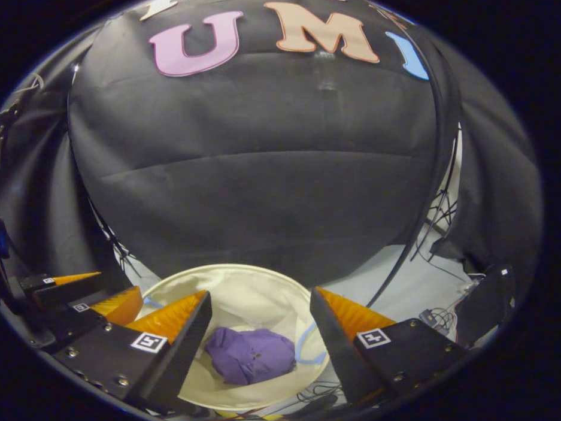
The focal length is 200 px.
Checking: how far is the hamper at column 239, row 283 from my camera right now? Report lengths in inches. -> 15.8
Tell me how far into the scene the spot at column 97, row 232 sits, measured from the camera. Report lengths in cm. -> 43.2
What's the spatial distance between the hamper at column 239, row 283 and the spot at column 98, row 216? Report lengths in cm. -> 56.5
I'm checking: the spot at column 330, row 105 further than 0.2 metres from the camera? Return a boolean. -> true
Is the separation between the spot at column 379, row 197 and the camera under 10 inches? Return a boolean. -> false
